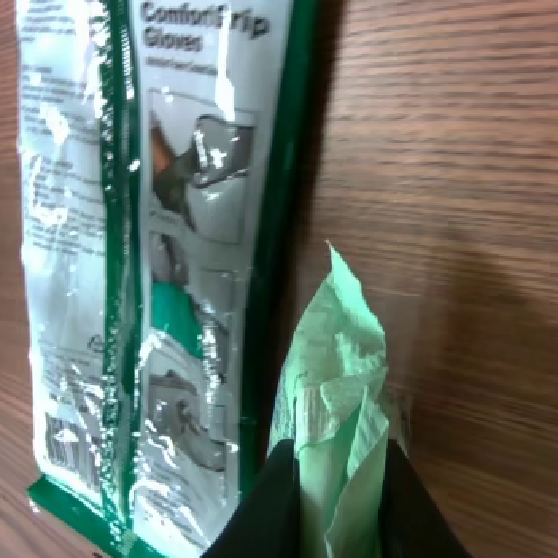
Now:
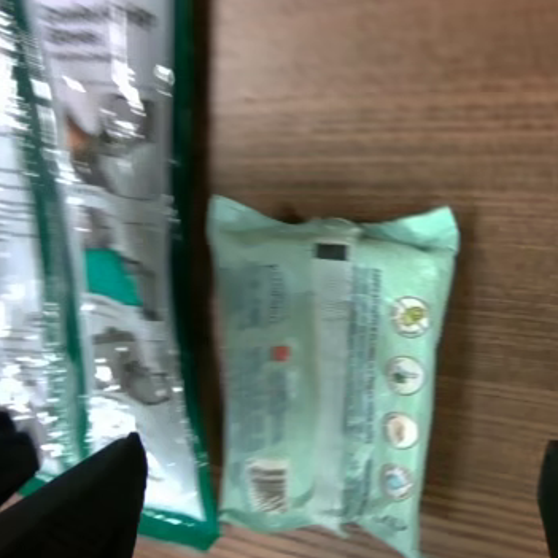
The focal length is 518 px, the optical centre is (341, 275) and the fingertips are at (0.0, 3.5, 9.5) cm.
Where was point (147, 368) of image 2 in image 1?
[204, 428]
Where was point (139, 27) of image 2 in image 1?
[245, 35]
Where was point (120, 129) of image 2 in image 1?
[209, 156]
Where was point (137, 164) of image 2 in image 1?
[224, 199]
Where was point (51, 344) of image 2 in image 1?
[109, 373]
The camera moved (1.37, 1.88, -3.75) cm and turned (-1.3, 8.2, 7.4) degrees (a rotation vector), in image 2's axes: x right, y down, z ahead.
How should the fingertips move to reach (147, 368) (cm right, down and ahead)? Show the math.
Same point in image 1: (204, 428)
Lens distortion: small
Corrected for the turn = (204, 428) rotated by (1.3, -8.2, -7.4) degrees = (144, 444)
Shift in y = 444 − 368 = 76 px
Pixels from centre = 444 − 275 = 169 px
Depth = (focal length × move down − pixels from centre × move ahead) / shift = (518 × 1.88 − 169 × (-3.75)) / 76 = (973.84 − (-633.75)) / 76 = 1607.59 / 76 = 21.2 cm
Right of the camera = (x − centre x) × depth / focal length = (147 − 341) × 21.2 / 518 = -7.9 cm
Down from the camera = (y − centre y) × depth / focal length = (368 − 275) × 21.2 / 518 = 3.8 cm
From the fingertips = (right, down, depth) − fingertips = (-7.9, 3.8, 21.2) − (0.0, 3.5, 9.5) = (-7.9, 0.3, 11.7) cm
Would closing now pinch that exact spot? no
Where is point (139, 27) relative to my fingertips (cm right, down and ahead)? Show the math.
Same point in image 1: (245, 35)
Lens distortion: small
Corrected for the turn = (245, 35) rotated by (1.3, -8.2, -7.4) degrees = (131, 30)
Shift in x = 131 − 139 = -8 px, too small to triangulate
Depth ≈ 16.9 cm
Right of the camera ≈ -6.7 cm
Down from the camera ≈ -8.2 cm
From the fingertips = (right, down, depth) − fingertips = (-6.7, -8.2, 16.9) − (0.0, 3.5, 9.5) = (-6.7, -11.7, 7.4) cm
Would closing now pinch that exact spot? no
